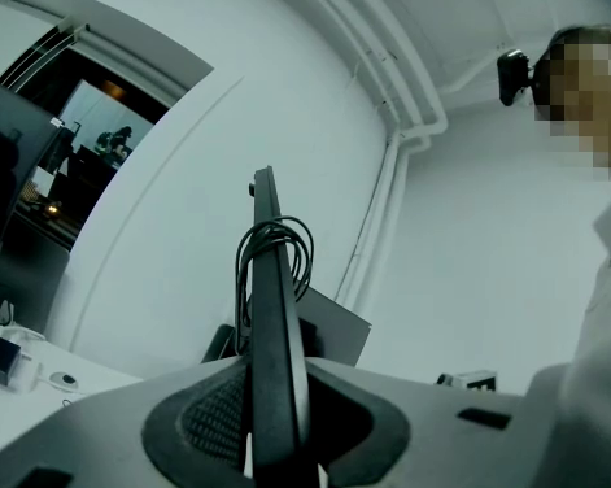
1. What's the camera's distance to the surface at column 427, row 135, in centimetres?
142.9 cm, roughly.
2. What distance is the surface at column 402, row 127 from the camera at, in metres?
I'd say 1.480 m.
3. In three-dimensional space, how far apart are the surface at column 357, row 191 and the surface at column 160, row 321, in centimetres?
Best guess: 118.2 cm.
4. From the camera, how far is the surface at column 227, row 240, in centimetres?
Maybe 63.1 cm.
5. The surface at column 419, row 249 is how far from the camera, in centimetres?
That's 129.4 cm.
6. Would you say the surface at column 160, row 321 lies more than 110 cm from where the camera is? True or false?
false
